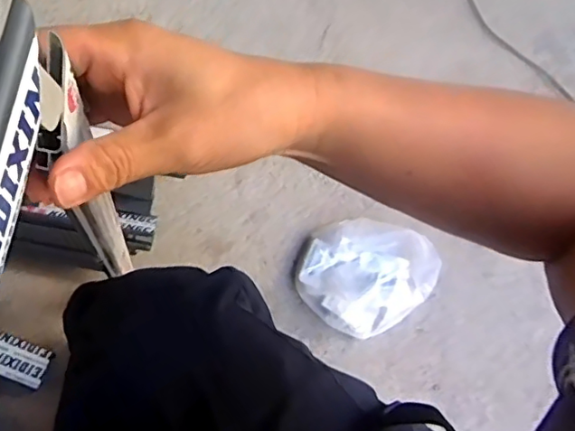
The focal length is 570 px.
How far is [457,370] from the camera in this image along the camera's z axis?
0.96 m

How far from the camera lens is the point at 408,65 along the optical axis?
1.13 meters

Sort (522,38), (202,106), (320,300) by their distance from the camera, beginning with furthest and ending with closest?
(522,38)
(320,300)
(202,106)

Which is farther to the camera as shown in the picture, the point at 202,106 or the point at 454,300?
the point at 454,300

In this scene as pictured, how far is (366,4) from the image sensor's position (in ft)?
3.74

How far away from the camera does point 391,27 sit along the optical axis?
115.1cm

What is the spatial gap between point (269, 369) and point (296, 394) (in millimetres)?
30

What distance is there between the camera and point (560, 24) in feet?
4.06

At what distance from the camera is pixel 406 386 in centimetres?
91.3

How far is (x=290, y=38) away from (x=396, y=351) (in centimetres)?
57.6

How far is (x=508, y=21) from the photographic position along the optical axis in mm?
1201

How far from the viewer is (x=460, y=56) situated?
3.808 ft

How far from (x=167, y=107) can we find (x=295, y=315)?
713 millimetres

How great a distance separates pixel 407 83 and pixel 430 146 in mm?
33

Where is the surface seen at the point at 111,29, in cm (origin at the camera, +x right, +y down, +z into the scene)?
(-7.2, -7.6, 21.7)

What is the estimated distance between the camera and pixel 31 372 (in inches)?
29.32

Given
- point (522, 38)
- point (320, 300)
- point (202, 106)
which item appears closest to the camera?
point (202, 106)

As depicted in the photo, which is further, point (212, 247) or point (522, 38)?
point (522, 38)

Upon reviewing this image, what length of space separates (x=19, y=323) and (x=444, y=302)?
0.67m

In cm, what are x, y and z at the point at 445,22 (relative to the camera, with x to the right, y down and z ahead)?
(28.3, -37.1, 115.9)

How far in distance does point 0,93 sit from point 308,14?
1.00 meters

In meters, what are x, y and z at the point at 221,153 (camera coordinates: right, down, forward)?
(-0.029, -0.026, 0.236)
